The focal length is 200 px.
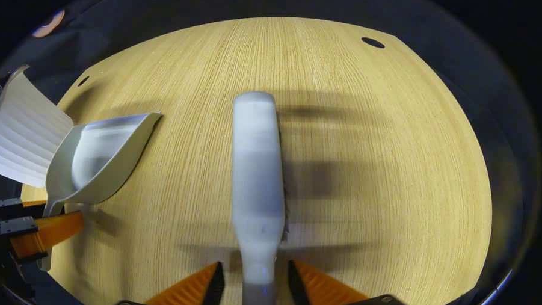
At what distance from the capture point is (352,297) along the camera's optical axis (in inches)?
2.69

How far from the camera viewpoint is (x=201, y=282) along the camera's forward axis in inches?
3.24

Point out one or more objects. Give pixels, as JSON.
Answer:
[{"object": "small broom", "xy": [257, 164]}]

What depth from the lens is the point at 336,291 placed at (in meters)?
0.076

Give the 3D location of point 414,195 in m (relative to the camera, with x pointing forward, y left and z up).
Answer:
(0.176, -0.172, -0.047)

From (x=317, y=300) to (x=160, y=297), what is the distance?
8.4 cm

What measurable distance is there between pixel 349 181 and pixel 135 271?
262mm

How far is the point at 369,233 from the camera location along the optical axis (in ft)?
0.523

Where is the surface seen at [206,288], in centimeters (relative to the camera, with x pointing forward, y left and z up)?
(7.6, 3.4, -8.3)

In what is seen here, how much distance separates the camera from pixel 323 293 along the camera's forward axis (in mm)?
76

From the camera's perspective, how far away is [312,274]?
99 mm

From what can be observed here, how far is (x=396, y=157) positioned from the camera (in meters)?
0.197

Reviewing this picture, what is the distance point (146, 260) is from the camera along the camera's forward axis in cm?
14.4
